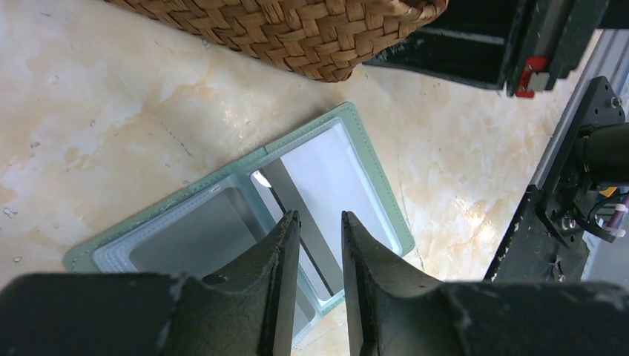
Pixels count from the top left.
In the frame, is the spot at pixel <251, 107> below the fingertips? No.
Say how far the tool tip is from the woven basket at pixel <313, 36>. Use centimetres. 8.2 centimetres.
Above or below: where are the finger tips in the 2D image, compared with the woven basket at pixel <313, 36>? Below.
